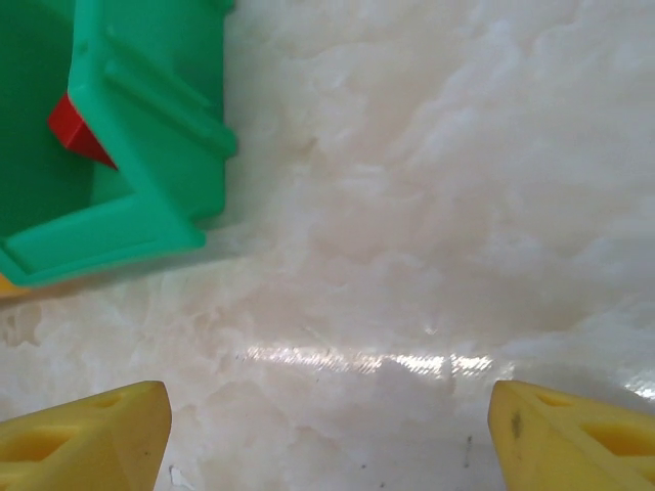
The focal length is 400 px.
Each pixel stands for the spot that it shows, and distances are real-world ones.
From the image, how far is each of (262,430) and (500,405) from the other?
0.334 ft

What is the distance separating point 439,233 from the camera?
0.466 ft

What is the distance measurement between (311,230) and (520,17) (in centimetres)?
11.1

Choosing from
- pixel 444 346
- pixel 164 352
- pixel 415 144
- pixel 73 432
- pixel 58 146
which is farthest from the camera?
pixel 58 146

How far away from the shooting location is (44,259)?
0.188m

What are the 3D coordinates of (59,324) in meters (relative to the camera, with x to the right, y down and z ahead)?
(-0.159, 0.044, 0.236)

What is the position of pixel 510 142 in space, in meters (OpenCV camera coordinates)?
(0.063, -0.037, 0.137)

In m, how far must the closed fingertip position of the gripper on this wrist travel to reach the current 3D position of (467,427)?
0.057

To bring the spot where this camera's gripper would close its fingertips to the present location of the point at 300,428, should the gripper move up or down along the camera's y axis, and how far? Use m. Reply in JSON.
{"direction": "down", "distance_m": 0.032}

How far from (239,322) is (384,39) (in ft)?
0.448

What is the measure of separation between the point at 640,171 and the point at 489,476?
10.1cm

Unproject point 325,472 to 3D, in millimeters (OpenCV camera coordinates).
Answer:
(-1, 79, 143)

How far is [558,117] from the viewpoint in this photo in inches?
5.18

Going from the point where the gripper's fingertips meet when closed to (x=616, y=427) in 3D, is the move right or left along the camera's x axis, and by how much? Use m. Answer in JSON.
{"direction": "right", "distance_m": 0.050}

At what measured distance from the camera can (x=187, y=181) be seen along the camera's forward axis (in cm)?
16.6

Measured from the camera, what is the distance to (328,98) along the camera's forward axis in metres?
0.178

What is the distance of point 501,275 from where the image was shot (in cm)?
13.0

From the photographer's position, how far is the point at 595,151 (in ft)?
0.408

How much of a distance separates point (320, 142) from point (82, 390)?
0.182 m

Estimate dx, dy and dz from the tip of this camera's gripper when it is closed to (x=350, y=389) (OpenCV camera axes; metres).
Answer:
(0.008, 0.015, 0.052)

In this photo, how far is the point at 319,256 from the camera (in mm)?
163

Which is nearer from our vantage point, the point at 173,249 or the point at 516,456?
the point at 516,456

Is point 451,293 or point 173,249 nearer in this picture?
point 451,293

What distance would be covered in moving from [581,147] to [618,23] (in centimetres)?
4.3

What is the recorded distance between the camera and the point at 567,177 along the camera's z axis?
0.415 feet

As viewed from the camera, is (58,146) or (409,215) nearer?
(409,215)

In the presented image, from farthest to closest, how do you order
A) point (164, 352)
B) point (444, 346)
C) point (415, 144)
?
point (164, 352), point (415, 144), point (444, 346)
